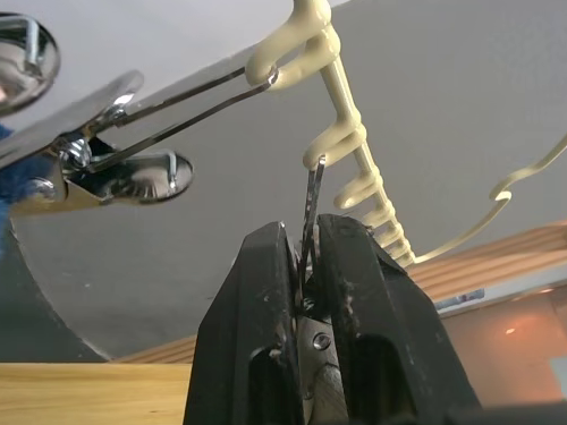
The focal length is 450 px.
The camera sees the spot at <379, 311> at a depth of 7 centimetres.
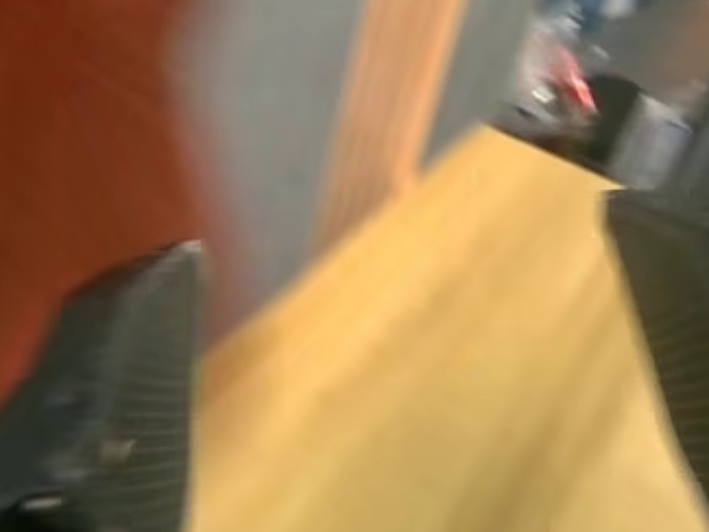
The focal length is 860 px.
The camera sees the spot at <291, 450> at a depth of 30 centimetres.
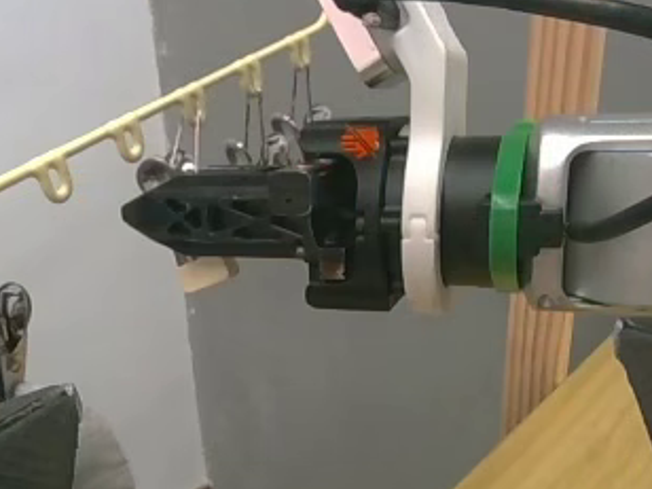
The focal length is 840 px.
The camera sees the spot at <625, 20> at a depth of 19 centimetres.
